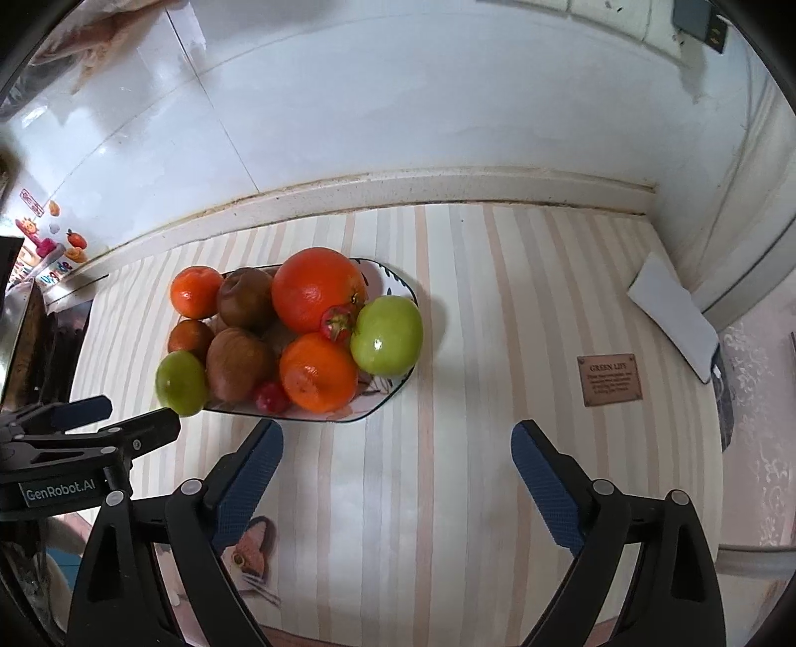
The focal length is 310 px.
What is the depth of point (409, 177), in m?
0.324
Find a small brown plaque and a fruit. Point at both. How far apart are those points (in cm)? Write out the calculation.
Small brown plaque: pixel (609, 378), depth ≈ 24.4 cm
Fruit: pixel (316, 279), depth ≈ 22.8 cm
Difference in the image plane ≈ 28.0 cm
Depth difference = 24.4 − 22.8 = 1.6 cm
Total distance = √(difference in the image plane² + depth difference²) = √(28.0² + 1.6²) = 28.0 cm
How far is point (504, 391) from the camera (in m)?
0.255
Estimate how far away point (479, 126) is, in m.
0.262
